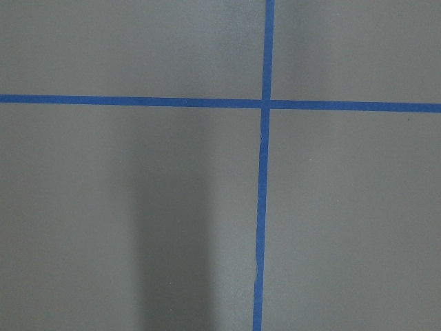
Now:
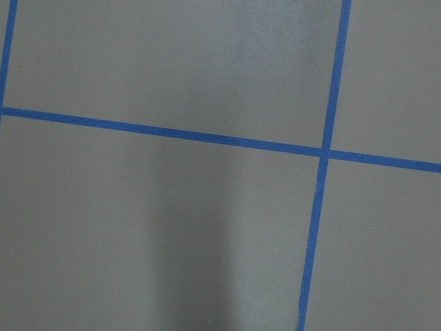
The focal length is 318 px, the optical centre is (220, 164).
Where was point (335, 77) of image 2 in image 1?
[268, 28]
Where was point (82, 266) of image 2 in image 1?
[40, 241]
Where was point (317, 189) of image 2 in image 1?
[262, 141]
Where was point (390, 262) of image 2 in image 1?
[340, 204]
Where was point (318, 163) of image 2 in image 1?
[261, 114]
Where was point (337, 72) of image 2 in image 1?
[270, 23]
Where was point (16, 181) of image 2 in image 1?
out of view
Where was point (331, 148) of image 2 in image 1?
[271, 99]
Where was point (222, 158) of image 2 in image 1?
[166, 120]
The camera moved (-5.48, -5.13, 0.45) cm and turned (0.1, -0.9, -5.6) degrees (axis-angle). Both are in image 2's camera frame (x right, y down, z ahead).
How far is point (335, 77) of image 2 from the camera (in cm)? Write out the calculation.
In image 1: (268, 28)
Lens distortion: small
Without the rotation = (268, 28) rotated by (-0.1, 0.9, 5.6) degrees = (286, 34)
Parallax in x = 286 - 335 = -49 px
Pixels from centre = 286 - 220 = 66 px
Depth = (focal length * move right - pixels from centre * move ahead) / parallax = (318 * (-5.48) - 66 * 0.45) / (-49) = (-1742.64 - 29.7) / (-49) = -1772.34 / (-49) = 36.2 cm
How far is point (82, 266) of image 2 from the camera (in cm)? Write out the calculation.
In image 1: (40, 241)
Lens distortion: small
Without the rotation = (40, 241) rotated by (-0.1, 0.9, 5.6) degrees = (40, 223)
Parallax in y = 223 - 266 = -43 px
Pixels from centre = 223 - 164 = 59 px
Depth = (focal length * move down - pixels from centre * move ahead) / parallax = (318 * (-5.13) - 59 * 0.45) / (-43) = (-1631.34 - 26.55) / (-43) = -1657.89 / (-43) = 38.6 cm
